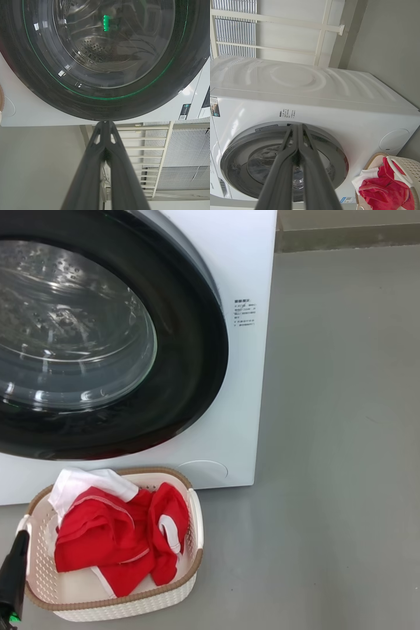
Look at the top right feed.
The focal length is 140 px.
- distance from camera to the dark sticker at [214, 106]?
- 14.7 inches
- Looking at this photo, is the point at [227, 134] or the point at [343, 76] farther from where the picture was taken?
- the point at [343, 76]
- dist the dark sticker at [214, 106] to the point at [302, 94]?
- 10.3 inches
- depth of the point at [348, 199]
- 27.9 inches
